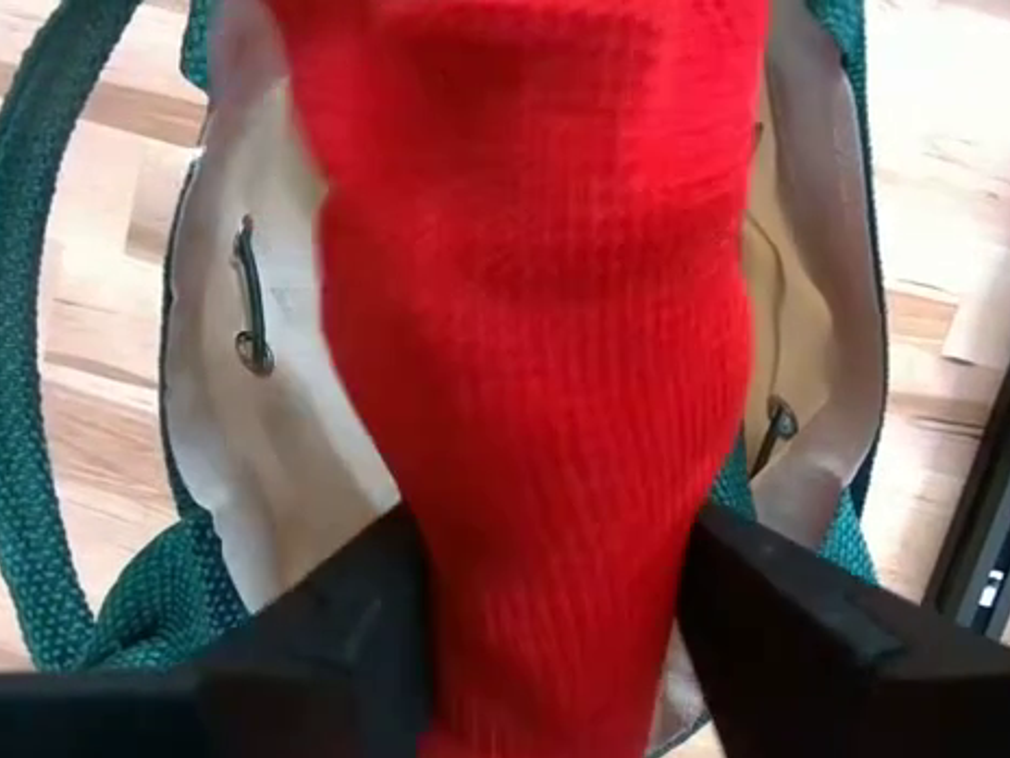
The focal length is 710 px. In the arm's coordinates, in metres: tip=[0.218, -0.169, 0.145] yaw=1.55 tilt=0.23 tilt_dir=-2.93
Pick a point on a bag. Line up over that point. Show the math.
Bag: pixel (236, 471)
Where the gripper would land: (568, 512)
Gap right in the image ≈ -0.057 m
Gap up in the image ≈ 0.002 m
Image right, in the arm's axes = (cos(yaw), sin(yaw)) = (cos(1.55), sin(1.55)) = (0.021, 1.000)
Image up, in the arm's axes = (-sin(yaw), cos(yaw)) = (-1.000, 0.021)
Move = gap right · image right + gap up · image up = -0.057 · (0.021, 1.000) + 0.002 · (-1.000, 0.021) = (-0.003, -0.057) m
New position = tip + move = (0.218, -0.169) + (-0.003, -0.057) = (0.215, -0.226) m
Distance to move = √((-0.003)² + (-0.057)²) = 0.057 m
Already lined up (within 0.02 m)? 0.057 ≥ 0.02, so no
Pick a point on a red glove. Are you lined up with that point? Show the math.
Red glove: pixel (538, 327)
Where the gripper would land: (568, 512)
Gap right in the image ≈ -0.006 m
Gap up in the image ≈ 0.029 m
Image right, in the arm's axes = (cos(yaw), sin(yaw)) = (cos(1.55), sin(1.55)) = (0.021, 1.000)
Image up, in the arm's axes = (-sin(yaw), cos(yaw)) = (-1.000, 0.021)
Move = gap right · image right + gap up · image up = -0.006 · (0.021, 1.000) + 0.029 · (-1.000, 0.021) = (-0.029, -0.005) m
New position = tip + move = (0.218, -0.169) + (-0.029, -0.005) = (0.189, -0.174) m
Distance to move = √((-0.029)² + (-0.005)²) = 0.029 m
Lined up (within 0.02 m)? 0.029 ≥ 0.02, so no
